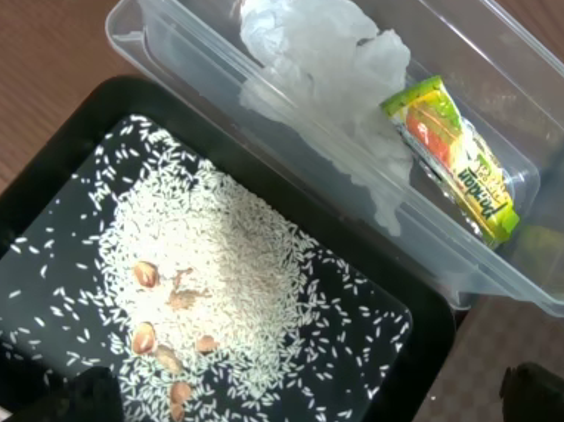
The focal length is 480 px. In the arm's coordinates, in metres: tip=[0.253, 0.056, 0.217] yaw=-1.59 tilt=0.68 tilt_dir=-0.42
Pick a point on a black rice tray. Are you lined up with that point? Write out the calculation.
Black rice tray: pixel (291, 346)
Going straight down, the gripper lands at: (201, 325)
Error right in the picture ~ 0.060 m
Error up in the picture ~ -0.014 m
Picture right, in the arm's axes = (cos(yaw), sin(yaw)) = (cos(-1.59), sin(-1.59)) = (-0.019, -1.000)
Picture up, in the arm's axes = (-sin(yaw), cos(yaw)) = (1.000, -0.019)
Move = error right * picture right + error up * picture up = 0.060 * (-0.019, -1.000) + (-0.014) * (1.000, -0.019) = (-0.015, -0.060) m
Target = tip + move = (0.253, 0.056) + (-0.015, -0.060) = (0.238, -0.004) m
Length of the move = sqrt((-0.015)**2 + (-0.060)**2) = 0.062 m
Lined up (within 0.02 m)? 0.062 >= 0.02, so no
